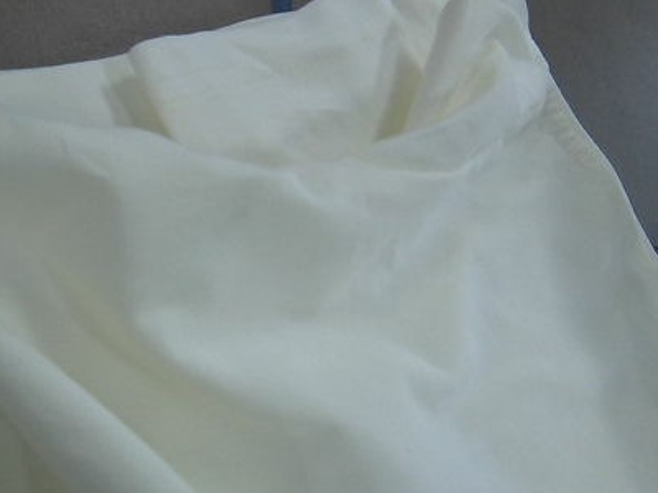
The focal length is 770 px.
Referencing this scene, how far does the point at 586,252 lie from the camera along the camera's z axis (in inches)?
13.43

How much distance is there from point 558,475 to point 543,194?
0.116 metres

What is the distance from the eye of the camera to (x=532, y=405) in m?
0.295

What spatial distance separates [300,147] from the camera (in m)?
0.254

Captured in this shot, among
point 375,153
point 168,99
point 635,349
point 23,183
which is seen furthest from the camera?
point 635,349

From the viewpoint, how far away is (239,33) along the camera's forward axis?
0.254 meters

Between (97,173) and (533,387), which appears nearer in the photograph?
(97,173)

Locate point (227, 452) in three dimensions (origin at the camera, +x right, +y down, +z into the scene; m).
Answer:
(-0.028, 0.057, 0.206)

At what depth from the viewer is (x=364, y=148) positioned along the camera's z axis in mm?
269

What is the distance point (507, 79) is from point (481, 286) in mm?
90

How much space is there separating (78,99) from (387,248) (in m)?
0.111

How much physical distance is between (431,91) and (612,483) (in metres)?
0.171

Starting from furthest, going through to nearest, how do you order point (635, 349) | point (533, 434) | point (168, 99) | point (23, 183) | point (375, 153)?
point (635, 349), point (533, 434), point (375, 153), point (168, 99), point (23, 183)

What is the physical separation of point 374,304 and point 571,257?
0.120m

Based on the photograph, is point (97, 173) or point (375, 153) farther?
point (375, 153)

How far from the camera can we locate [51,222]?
190mm

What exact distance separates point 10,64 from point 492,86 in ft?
0.618

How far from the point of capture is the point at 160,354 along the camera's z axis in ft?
0.651

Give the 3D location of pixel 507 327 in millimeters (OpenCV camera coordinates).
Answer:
(68, 31, 299)

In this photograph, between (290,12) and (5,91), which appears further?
(290,12)

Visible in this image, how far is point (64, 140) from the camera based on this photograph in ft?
0.632

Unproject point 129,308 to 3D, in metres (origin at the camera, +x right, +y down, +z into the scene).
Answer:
(-0.052, 0.016, 0.196)

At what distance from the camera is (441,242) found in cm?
28.5
